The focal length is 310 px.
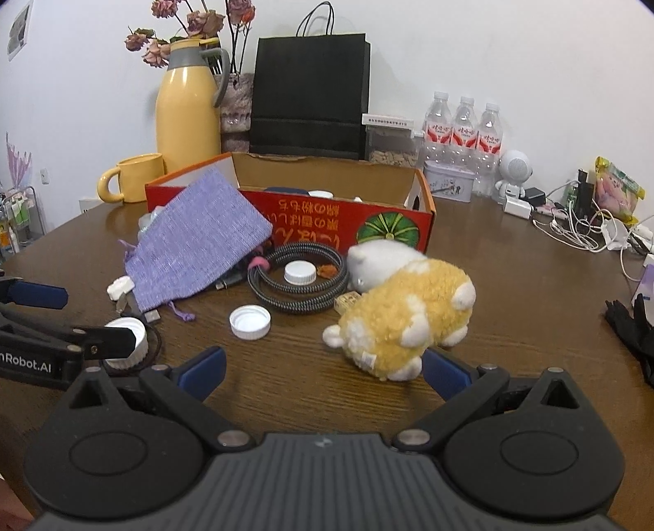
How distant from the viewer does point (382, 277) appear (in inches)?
9.00

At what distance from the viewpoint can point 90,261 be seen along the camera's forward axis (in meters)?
0.296

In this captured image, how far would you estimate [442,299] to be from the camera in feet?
0.614

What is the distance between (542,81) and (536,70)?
3.2 centimetres

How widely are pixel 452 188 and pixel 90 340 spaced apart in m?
0.621

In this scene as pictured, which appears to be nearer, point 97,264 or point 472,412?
point 472,412

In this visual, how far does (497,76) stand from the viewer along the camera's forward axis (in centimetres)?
53.8

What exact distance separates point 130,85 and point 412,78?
891mm

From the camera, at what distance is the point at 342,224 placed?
28.9cm

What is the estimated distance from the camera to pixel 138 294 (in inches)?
9.30

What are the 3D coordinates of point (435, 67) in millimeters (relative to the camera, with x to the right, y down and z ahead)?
(252, -460, 574)

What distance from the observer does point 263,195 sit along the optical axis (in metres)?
0.289

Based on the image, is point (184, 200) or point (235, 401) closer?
point (235, 401)

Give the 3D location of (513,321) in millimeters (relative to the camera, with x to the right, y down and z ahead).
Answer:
(175, 51, 248)

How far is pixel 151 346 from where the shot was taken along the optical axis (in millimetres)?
194

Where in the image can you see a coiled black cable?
(303, 305)

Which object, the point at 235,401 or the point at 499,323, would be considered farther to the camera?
the point at 499,323

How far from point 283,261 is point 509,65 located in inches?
27.50
